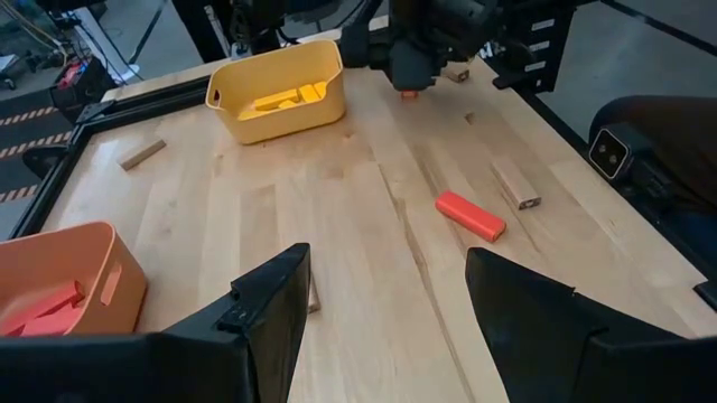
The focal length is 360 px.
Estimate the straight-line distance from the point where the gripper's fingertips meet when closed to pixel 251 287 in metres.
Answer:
0.047

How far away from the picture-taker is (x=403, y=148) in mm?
501

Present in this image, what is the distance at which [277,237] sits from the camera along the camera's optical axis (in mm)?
431

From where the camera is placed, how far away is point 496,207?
0.405 metres

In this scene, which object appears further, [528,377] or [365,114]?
[365,114]

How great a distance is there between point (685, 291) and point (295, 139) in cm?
48.8

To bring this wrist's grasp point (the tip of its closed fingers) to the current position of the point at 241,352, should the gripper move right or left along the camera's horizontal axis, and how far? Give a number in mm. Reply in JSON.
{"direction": "left", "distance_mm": 30}

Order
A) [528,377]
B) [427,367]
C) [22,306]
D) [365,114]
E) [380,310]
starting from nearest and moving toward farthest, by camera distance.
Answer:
[528,377], [427,367], [380,310], [22,306], [365,114]

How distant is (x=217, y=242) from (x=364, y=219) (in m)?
0.183

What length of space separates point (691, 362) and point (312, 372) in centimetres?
31.5

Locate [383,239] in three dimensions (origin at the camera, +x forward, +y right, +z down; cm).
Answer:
(40.4, 2.5, 3.7)

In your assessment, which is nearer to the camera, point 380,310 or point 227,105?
point 380,310

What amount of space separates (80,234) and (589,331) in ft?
1.534

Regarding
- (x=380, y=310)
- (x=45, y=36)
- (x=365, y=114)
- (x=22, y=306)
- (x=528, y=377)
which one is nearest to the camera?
(x=528, y=377)

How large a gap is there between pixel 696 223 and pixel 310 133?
0.471m

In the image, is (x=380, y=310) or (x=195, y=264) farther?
(x=195, y=264)

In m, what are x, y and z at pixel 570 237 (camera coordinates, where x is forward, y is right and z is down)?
(0.362, 0.210, 0.033)

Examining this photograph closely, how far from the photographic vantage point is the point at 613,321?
0.065 m

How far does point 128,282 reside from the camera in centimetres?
37.6

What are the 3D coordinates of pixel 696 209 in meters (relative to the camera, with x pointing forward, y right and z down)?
(0.360, 0.335, 0.005)

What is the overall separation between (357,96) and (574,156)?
33.9cm

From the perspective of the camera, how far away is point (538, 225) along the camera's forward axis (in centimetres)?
37.9

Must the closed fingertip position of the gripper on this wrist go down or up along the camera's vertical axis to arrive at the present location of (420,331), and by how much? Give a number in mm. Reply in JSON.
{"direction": "down", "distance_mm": 95}

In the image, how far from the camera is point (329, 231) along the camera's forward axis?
42.5 cm

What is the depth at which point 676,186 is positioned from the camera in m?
0.361

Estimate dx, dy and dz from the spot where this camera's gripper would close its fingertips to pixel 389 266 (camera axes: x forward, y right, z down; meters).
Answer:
(0.268, 0.019, 0.045)

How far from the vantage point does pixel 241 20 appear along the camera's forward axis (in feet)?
1.952
